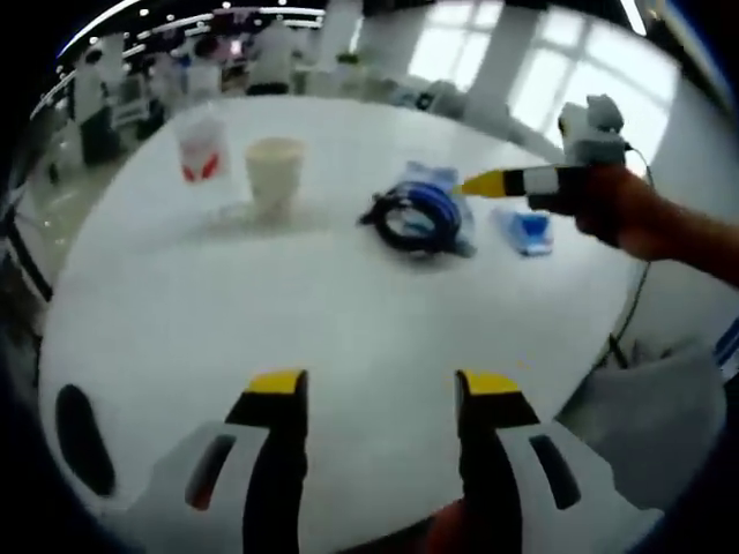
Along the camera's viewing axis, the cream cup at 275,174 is 22 cm out.
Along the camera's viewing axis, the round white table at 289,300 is 20 cm out.
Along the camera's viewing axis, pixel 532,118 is 186 cm out.
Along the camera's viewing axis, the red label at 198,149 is 16 cm out.
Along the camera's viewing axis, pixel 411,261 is 28 cm out.
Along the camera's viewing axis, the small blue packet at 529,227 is 38 cm out.
